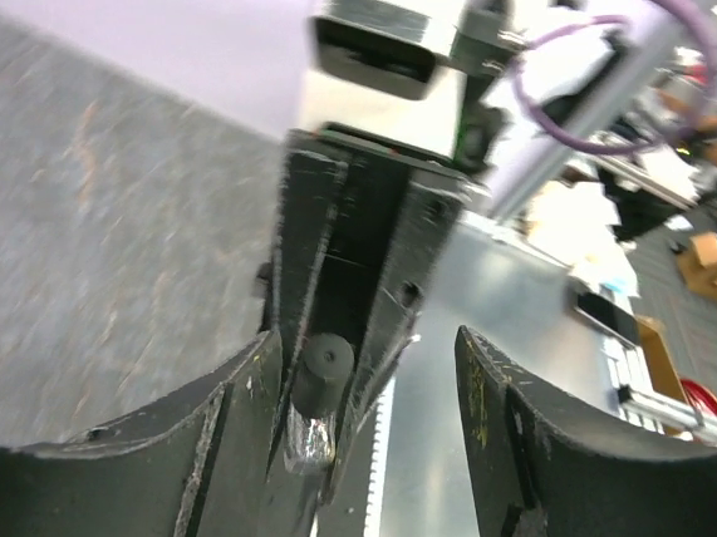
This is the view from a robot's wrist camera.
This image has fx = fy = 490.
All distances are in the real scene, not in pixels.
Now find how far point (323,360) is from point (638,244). 314.9cm
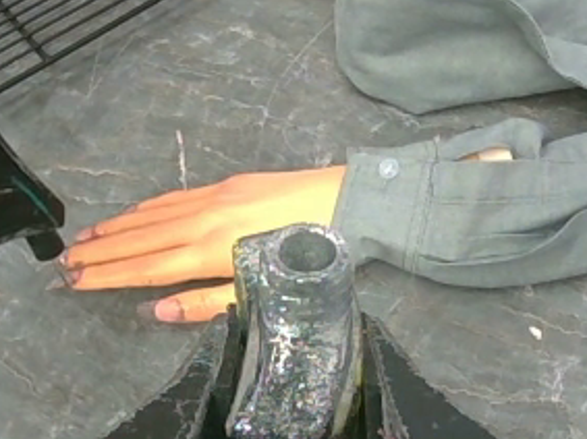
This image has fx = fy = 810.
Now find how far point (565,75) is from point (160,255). 24.3cm
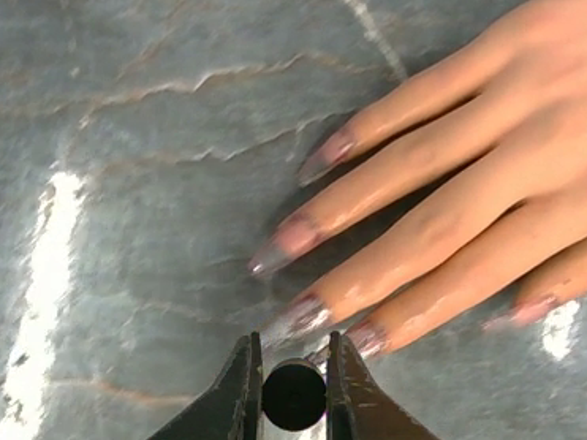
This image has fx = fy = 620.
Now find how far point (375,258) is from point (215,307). 5.2cm
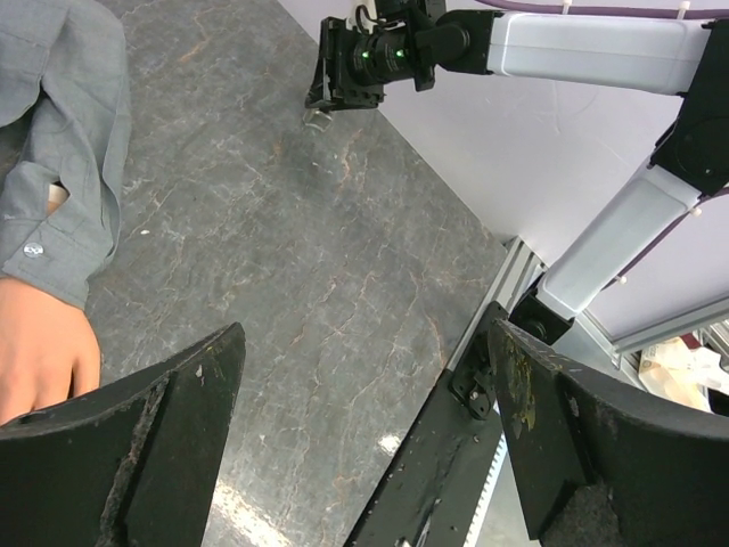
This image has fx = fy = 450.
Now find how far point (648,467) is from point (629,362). 94.4cm
